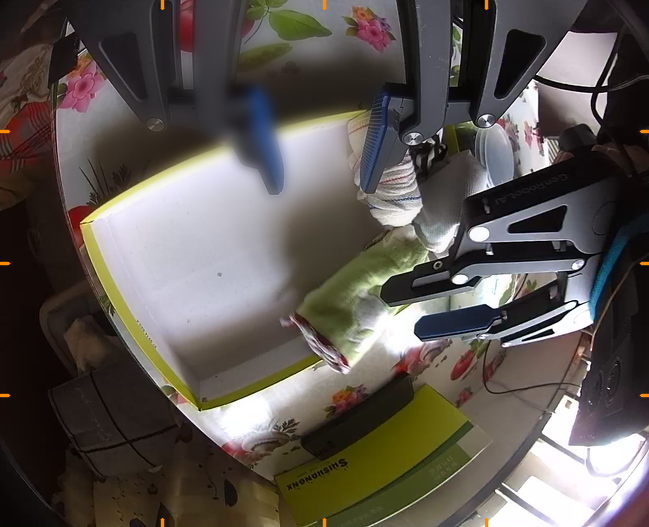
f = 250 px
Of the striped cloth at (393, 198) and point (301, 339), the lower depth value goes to the striped cloth at (393, 198).
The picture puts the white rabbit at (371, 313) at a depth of 6.2 inches.
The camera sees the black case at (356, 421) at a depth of 10.2 inches.
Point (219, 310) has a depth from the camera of 6.4 inches.
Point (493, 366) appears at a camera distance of 18.0 inches.
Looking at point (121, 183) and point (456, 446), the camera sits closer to point (121, 183).
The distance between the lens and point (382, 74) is 7.0 inches.
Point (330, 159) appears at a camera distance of 6.8 inches.
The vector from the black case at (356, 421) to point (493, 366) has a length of 16.8 inches.
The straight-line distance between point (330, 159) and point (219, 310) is 5.3 inches.
